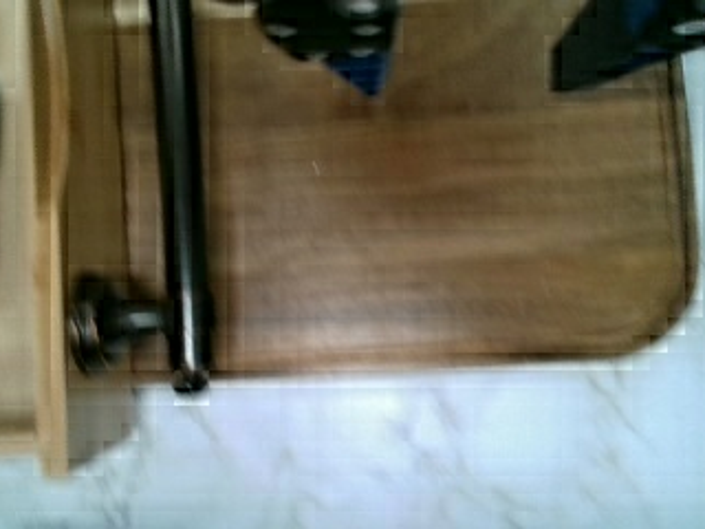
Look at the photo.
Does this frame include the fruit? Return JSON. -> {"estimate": false}
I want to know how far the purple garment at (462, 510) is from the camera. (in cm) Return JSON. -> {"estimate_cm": null}
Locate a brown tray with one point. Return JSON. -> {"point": [452, 221]}
